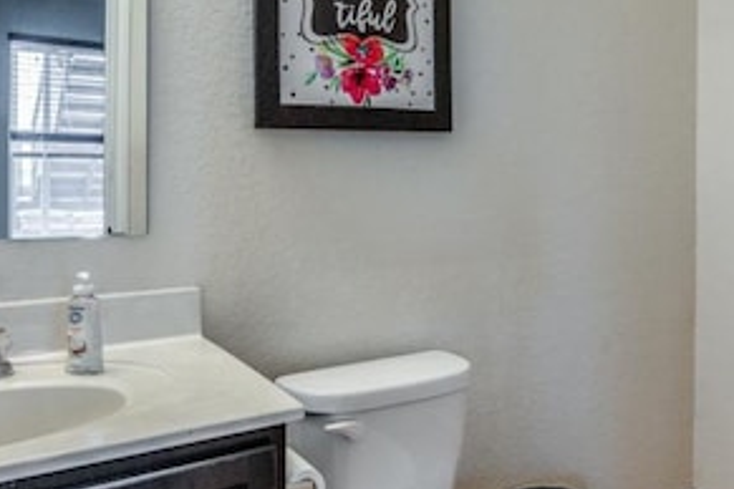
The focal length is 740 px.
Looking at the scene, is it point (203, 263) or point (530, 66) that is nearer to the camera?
point (203, 263)

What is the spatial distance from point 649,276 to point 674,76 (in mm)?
670

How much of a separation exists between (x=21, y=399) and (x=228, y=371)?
33cm

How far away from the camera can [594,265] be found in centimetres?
220

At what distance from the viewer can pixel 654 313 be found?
7.70 feet

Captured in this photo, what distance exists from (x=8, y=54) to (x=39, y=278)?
0.42m

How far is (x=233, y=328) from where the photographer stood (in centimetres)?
170

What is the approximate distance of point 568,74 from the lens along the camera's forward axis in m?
2.09

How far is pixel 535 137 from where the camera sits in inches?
81.1

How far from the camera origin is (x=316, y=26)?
66.9 inches

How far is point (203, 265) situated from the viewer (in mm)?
1650

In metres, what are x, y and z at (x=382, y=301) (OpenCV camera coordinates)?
(0.05, 0.14, 1.86)

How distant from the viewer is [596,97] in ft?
7.06

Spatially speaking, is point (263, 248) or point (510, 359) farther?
point (510, 359)

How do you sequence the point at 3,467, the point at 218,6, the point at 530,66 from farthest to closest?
1. the point at 530,66
2. the point at 218,6
3. the point at 3,467

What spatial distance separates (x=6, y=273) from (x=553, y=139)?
139 cm

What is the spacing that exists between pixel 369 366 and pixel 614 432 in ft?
3.32

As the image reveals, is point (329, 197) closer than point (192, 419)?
No

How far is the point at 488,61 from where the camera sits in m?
1.96

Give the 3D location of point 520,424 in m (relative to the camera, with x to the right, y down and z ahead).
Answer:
(0.45, 0.51, 2.12)

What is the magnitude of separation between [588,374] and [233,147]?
4.20 ft

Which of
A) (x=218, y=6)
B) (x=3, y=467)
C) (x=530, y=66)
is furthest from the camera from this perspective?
(x=530, y=66)

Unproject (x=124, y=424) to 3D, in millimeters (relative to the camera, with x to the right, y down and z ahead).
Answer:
(-330, 249, 1130)
